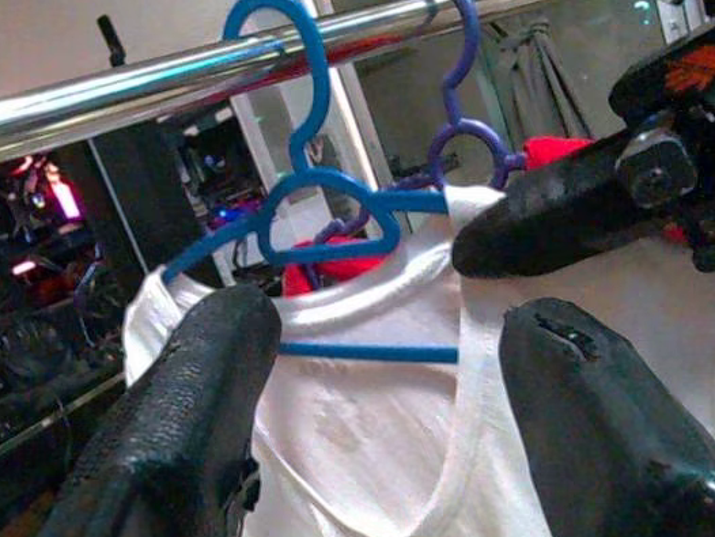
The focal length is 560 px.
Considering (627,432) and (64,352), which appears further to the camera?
(64,352)

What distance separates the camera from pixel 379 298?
0.251 metres

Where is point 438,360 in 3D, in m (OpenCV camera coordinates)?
(0.035, 0.041, 0.244)

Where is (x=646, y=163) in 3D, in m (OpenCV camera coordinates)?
(0.076, -0.027, 0.148)

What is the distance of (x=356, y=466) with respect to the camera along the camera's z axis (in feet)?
0.918

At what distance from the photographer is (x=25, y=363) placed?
0.957 metres

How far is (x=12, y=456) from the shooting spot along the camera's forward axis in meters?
0.696

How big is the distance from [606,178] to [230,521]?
0.470ft

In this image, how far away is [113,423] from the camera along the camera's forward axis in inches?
2.48

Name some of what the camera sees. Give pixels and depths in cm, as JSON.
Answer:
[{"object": "hook", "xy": [320, 84], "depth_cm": 23.9}, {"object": "rail", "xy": [90, 94], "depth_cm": 20.8}]

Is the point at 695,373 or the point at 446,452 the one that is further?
the point at 446,452

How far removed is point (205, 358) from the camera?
0.072 m

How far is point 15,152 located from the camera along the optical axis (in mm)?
198

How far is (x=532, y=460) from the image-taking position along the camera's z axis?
92 mm

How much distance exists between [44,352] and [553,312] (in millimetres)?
1092

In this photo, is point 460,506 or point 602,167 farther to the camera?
point 460,506

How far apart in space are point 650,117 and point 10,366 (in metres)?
1.075

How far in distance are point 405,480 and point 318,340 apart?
82 millimetres
